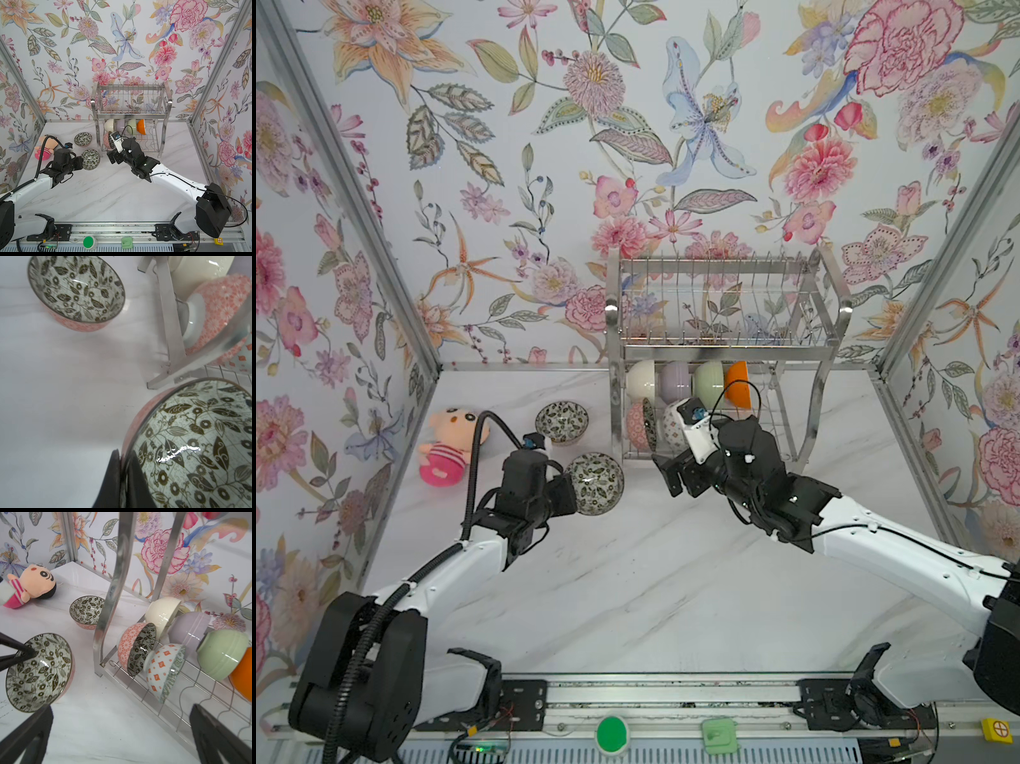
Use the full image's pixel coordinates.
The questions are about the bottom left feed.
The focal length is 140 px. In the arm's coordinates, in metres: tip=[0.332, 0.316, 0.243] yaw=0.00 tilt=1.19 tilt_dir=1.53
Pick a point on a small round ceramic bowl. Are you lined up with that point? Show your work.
Small round ceramic bowl: at (39, 673)
Going straight down, the gripper lands at: (107, 745)
Gap right in the picture ≈ -0.141 m
Gap up in the picture ≈ 0.101 m
Picture right, in the arm's axes = (cos(yaw), sin(yaw)) = (cos(0.00), sin(0.00)) = (1.000, 0.000)
Picture up, in the arm's axes = (-sin(yaw), cos(yaw)) = (0.000, 1.000)
Move = gap right × picture right + gap up × picture up = -0.141 × (1.000, 0.000) + 0.101 × (0.000, 1.000) = (-0.141, 0.101) m
New position = tip + move = (0.332, 0.316) + (-0.141, 0.101) = (0.191, 0.417) m
Distance to move = √((-0.141)² + 0.101²) = 0.173 m
Lined up (within 0.02 m)? 0.173 ≥ 0.02, so no
